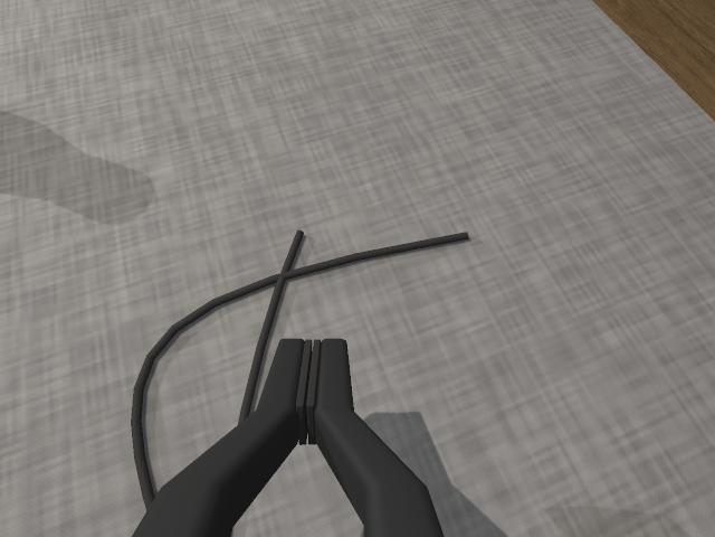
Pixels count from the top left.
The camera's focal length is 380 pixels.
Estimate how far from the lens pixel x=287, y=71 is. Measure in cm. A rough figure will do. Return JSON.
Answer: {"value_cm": 26}
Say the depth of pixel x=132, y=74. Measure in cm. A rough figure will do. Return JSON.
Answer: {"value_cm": 26}
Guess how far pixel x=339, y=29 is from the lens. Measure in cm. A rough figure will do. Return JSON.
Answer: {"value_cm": 28}
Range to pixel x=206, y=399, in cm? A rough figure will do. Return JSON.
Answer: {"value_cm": 17}
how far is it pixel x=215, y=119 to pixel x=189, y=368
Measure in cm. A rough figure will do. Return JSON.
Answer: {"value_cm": 16}
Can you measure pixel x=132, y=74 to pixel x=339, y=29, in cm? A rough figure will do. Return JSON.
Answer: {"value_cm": 15}
